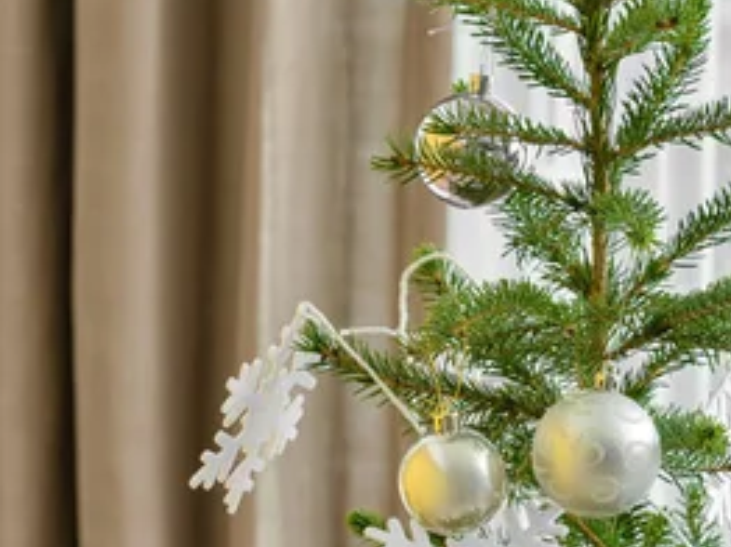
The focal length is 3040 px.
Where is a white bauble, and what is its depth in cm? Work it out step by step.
Pixel: (595, 453)
Endpoints: (548, 498), (643, 408)
Size in pixels = √((643 − 548)² + (498 − 408)²) = 131 px
Actual size ≈ 5.9 cm
Distance = focal length × actual size / size in pixels = 3040 × 5.9 / 131 = 136.9 cm
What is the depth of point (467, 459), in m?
1.42
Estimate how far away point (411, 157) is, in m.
1.49
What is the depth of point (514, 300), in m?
1.45
